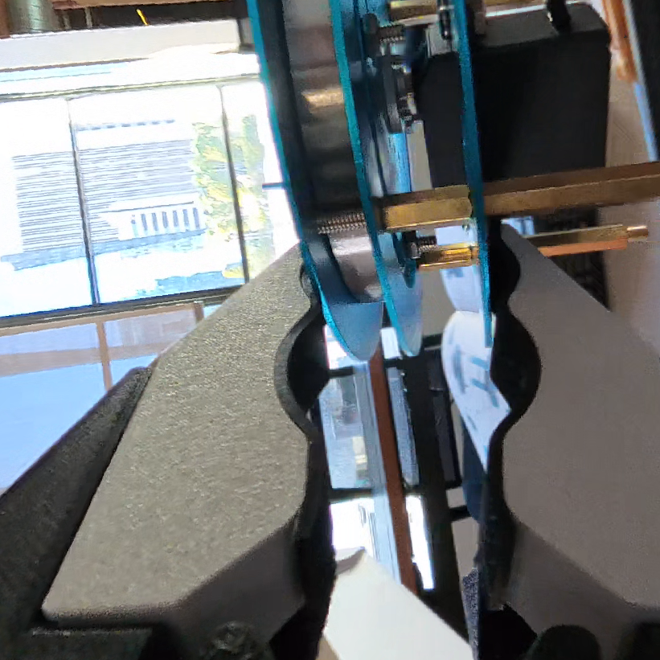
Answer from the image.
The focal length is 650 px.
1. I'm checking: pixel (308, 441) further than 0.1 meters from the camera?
no
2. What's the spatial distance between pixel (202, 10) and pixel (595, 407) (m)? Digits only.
3.68
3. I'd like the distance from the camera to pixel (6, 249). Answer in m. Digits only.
3.63
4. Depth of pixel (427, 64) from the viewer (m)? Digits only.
0.13
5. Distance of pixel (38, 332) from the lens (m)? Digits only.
3.63
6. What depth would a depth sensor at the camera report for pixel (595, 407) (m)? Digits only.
0.08
